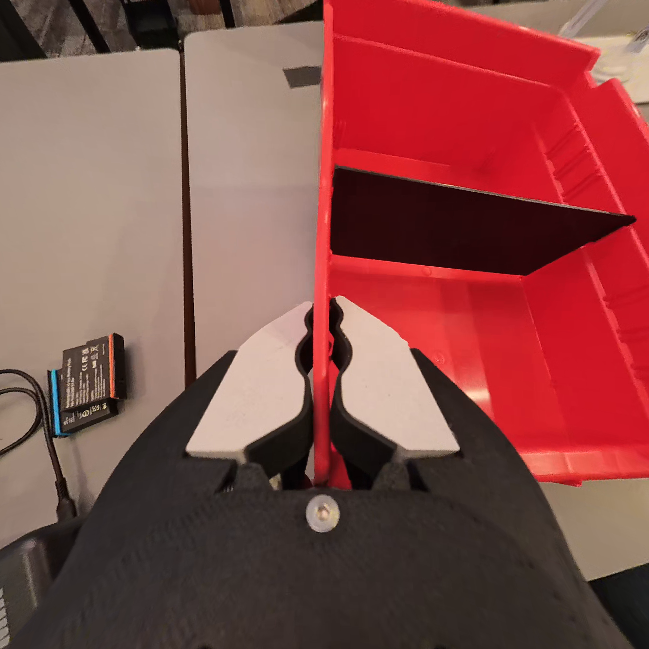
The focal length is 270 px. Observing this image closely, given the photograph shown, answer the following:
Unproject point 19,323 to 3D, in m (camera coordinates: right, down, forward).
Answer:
(-0.282, -0.001, 0.251)

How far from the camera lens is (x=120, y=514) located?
0.05 metres

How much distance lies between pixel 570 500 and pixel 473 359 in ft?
0.38

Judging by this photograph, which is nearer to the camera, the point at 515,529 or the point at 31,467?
the point at 515,529

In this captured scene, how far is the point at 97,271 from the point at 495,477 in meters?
0.35

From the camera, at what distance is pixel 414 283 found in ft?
0.73

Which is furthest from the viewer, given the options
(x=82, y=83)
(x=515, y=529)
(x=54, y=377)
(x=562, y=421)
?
(x=82, y=83)

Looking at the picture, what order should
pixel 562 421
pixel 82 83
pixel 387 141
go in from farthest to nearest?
pixel 82 83, pixel 387 141, pixel 562 421

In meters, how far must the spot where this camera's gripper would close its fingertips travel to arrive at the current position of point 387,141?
0.21

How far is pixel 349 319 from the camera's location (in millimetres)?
108

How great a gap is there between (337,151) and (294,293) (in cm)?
14.0

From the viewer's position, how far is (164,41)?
1.63 meters

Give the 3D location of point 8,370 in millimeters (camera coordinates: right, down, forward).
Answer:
(-258, 38, 222)

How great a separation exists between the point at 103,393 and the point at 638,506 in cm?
39.9

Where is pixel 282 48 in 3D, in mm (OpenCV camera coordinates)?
(-66, -431, 425)

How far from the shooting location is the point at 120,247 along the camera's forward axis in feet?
0.93

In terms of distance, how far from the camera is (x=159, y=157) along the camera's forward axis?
33.4 centimetres

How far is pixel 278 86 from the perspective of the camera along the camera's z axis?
386mm

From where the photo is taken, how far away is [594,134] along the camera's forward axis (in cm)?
19.9

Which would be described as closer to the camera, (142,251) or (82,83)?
(142,251)

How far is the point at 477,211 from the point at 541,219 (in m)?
0.04

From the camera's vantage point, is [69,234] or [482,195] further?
[69,234]

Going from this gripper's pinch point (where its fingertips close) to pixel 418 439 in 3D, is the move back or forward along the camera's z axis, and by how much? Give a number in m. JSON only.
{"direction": "back", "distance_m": 0.077}

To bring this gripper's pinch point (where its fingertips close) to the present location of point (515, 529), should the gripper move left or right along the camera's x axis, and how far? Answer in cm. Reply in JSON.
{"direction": "right", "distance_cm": 3.5}

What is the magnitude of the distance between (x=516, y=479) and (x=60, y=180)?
1.577 feet

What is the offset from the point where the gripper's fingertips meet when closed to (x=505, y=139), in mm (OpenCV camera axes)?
(169, -163, 112)

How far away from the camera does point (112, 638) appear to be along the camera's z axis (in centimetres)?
3.7
